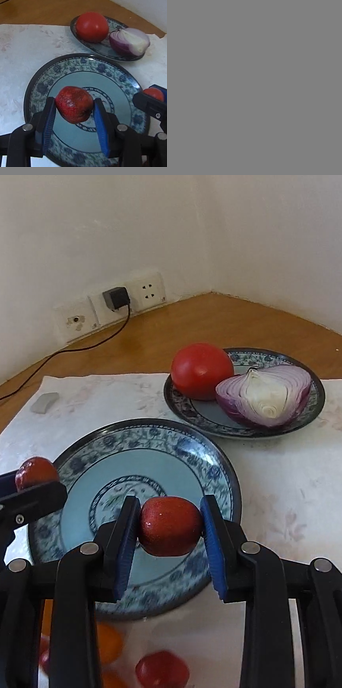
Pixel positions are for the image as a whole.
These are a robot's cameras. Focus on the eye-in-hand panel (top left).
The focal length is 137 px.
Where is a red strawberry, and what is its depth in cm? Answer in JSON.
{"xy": [74, 103], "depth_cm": 10.4}
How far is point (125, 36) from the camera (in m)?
0.23
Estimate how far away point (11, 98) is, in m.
0.17
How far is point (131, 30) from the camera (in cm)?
25.3
